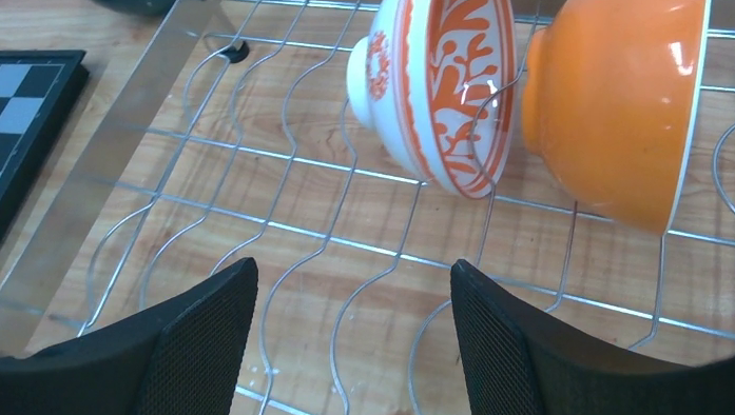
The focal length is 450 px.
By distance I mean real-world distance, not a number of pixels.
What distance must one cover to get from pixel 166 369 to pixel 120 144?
23.5 cm

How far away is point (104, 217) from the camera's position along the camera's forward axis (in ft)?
1.090

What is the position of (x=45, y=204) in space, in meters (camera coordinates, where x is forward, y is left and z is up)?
(0.350, 0.249, 0.002)

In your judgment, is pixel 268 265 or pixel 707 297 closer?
pixel 707 297

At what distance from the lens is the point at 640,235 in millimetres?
246

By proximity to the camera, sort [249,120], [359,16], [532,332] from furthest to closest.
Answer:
[359,16] > [249,120] > [532,332]

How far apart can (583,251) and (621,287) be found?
26 mm

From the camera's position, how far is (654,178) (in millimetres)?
149

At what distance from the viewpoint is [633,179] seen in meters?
0.156

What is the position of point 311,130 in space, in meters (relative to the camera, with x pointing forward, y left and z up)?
(0.326, 0.040, 0.056)

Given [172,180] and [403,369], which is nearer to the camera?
[403,369]

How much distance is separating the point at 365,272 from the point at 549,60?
0.155 meters

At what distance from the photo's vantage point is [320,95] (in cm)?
33.9

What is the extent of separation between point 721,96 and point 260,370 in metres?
0.319

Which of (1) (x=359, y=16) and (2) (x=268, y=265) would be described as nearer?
(2) (x=268, y=265)

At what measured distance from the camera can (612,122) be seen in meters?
0.151

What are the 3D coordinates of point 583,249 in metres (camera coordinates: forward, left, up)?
(0.250, -0.120, -0.023)

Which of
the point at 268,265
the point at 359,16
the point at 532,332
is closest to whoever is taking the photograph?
the point at 532,332

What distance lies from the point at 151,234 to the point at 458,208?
0.211 meters

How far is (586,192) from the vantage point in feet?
0.587

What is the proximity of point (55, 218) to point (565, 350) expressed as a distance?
10.50 inches

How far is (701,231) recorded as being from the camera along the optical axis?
0.788ft

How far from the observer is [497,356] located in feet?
0.308
